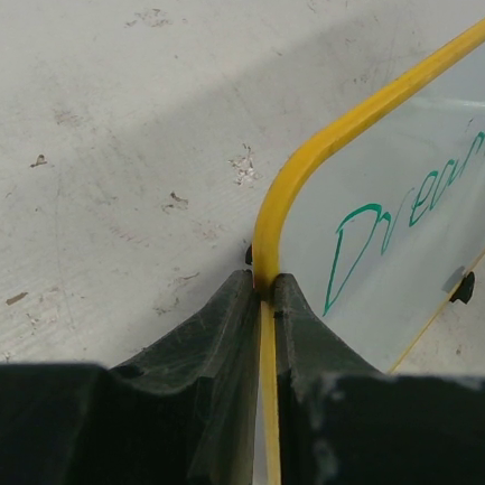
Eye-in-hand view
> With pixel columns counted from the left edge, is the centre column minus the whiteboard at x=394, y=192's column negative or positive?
negative
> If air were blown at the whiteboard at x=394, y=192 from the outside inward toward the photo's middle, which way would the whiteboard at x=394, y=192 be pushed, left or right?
left
